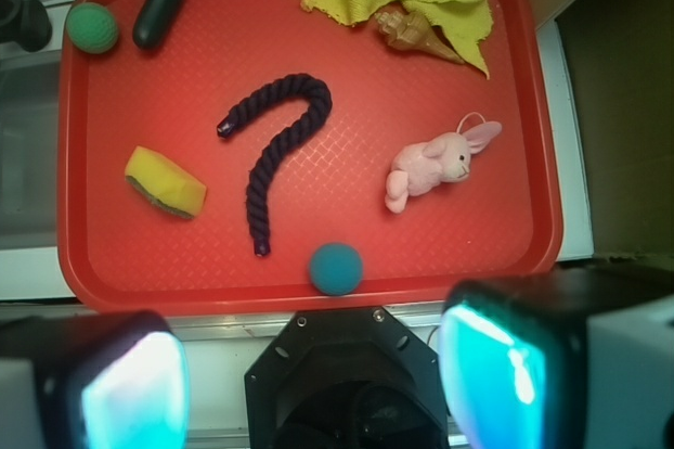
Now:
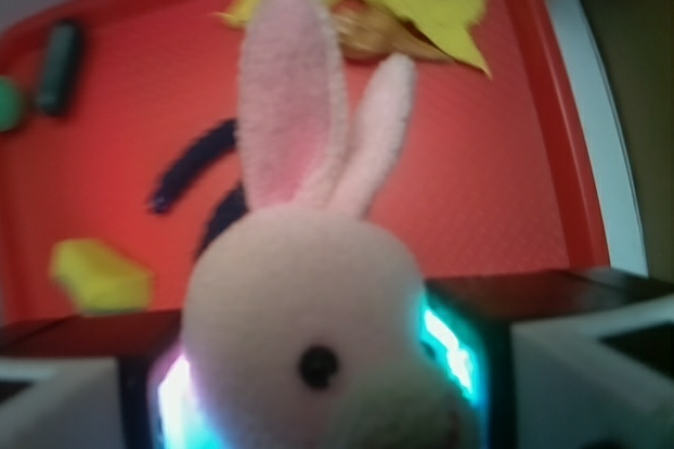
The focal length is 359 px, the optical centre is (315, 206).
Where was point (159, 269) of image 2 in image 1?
[214, 185]
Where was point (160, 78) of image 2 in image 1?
[240, 36]
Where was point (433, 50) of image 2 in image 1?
[452, 52]
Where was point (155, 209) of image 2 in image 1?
[220, 134]
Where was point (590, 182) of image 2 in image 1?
[553, 163]
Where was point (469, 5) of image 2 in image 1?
[480, 27]
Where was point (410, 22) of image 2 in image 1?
[440, 30]
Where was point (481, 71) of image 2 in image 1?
[484, 74]
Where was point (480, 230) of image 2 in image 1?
[470, 190]
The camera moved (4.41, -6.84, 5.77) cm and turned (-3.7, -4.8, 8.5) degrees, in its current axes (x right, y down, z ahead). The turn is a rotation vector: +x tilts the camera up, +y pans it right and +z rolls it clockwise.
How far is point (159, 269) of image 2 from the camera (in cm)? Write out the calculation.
In image 1: (214, 185)
Lens distortion: small
With the camera's turn undone = (214, 185) rotated by (3.7, 4.8, -8.5) degrees = (242, 175)
Disparity in y = 175 - 269 = -94 px
Pixels from centre = 175 - 206 = -31 px
Depth = (focal length × move down - pixels from centre × move ahead) / disparity = (359 × (-6.84) - (-31) × 5.77) / (-94) = (-2455.56 - (-178.87)) / (-94) = -2276.69 / (-94) = 24.2 cm
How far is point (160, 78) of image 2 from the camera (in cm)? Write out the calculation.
In image 1: (240, 36)
Lens distortion: small
With the camera's turn undone = (240, 36) rotated by (3.7, 4.8, -8.5) degrees = (243, 21)
Disparity in x = 243 - 160 = 83 px
Pixels from centre = 243 - 315 = -72 px
Depth = (focal length × move right - pixels from centre × move ahead) / disparity = (359 × 4.41 - (-72) × 5.77) / 83 = (1583.19 - (-415.44)) / 83 = 1998.63 / 83 = 24.1 cm
